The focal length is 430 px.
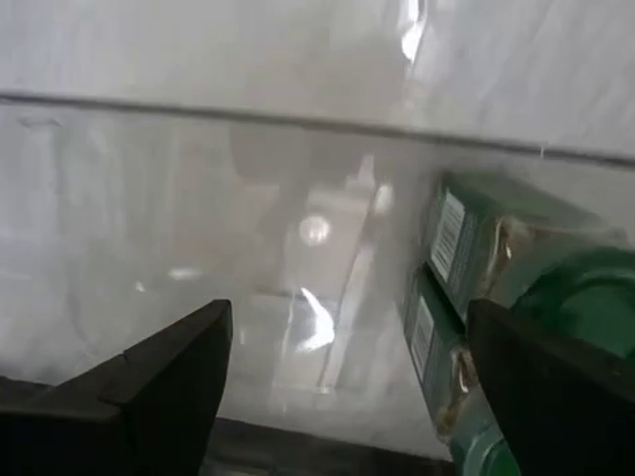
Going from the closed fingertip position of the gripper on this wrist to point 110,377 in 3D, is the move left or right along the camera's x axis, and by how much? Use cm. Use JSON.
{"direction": "left", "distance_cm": 4.1}

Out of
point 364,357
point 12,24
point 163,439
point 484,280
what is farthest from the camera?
point 364,357

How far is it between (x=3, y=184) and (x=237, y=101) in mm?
126

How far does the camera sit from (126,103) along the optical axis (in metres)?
0.196

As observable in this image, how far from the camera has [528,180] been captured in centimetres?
20.6

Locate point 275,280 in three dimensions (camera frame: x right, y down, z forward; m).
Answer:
(-0.022, 0.023, 0.226)

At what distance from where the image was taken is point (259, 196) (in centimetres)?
21.0

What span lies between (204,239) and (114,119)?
0.070 metres

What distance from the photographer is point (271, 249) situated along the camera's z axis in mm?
220

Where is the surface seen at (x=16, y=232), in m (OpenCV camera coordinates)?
(-0.156, -0.003, 0.218)

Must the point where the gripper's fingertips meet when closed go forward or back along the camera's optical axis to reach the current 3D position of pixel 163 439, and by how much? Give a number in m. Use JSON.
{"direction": "back", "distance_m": 0.041}

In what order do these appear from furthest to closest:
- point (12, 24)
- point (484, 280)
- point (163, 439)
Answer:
1. point (12, 24)
2. point (484, 280)
3. point (163, 439)

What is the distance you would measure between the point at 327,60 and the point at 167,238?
0.383 ft

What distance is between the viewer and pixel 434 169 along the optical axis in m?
0.205

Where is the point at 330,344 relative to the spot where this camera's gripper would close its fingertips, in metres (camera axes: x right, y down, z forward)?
(-0.002, 0.040, 0.131)

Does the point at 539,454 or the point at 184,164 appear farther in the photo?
the point at 184,164

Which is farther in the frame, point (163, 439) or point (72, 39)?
point (72, 39)

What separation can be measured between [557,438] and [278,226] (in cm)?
16.0

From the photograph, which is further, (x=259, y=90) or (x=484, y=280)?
(x=259, y=90)

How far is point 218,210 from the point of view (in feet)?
0.698

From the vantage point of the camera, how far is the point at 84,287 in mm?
229

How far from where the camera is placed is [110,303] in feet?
0.761

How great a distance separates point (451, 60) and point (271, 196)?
10.2cm

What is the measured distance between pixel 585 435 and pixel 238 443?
232mm

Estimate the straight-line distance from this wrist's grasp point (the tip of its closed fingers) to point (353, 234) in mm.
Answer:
109

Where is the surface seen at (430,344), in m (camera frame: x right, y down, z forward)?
(0.047, 0.044, 0.178)

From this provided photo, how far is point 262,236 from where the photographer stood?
217 mm
